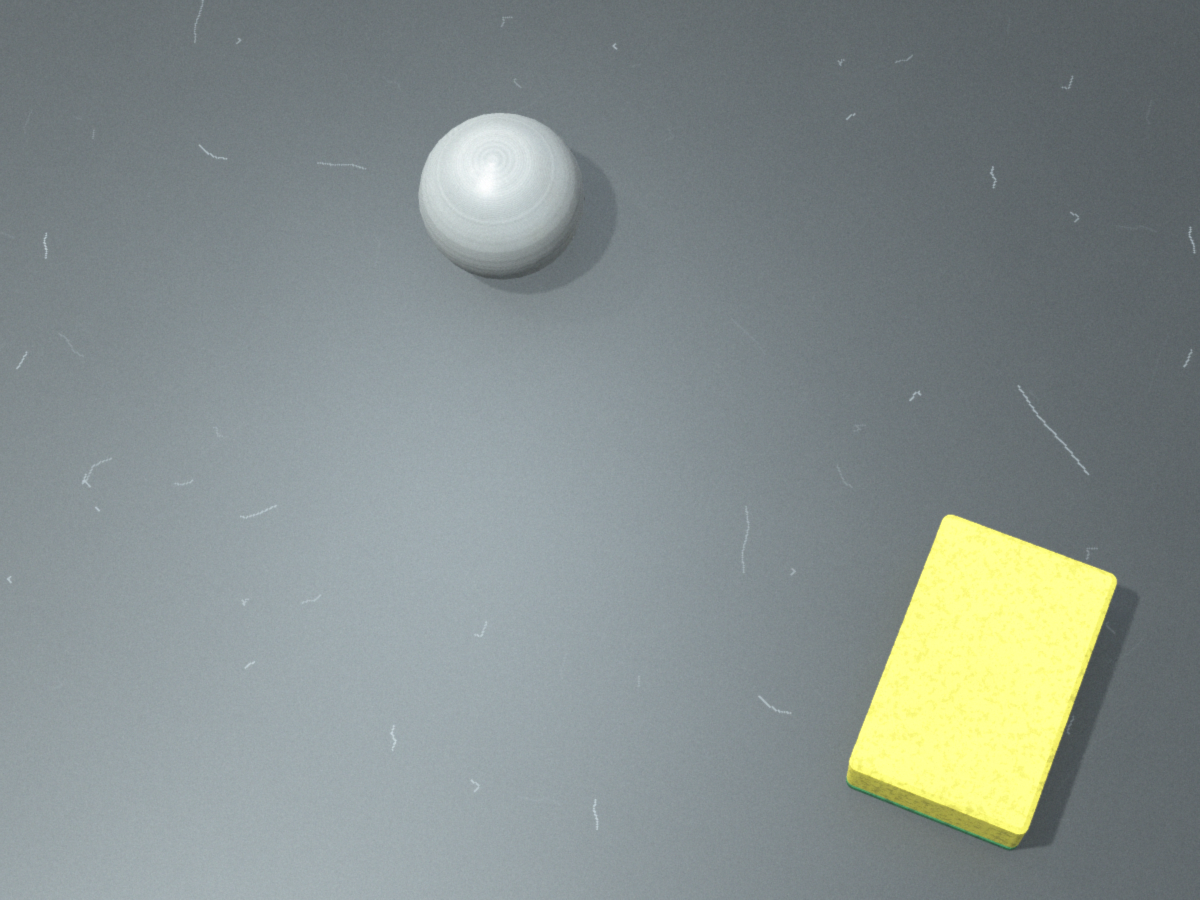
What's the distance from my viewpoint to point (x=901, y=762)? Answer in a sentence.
Its depth is about 84.4 centimetres.
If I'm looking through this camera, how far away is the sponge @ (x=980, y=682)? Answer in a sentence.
The sponge @ (x=980, y=682) sits about 85.2 centimetres away.
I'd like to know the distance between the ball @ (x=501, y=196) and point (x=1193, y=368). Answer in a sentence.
The distance is about 28.4 centimetres.
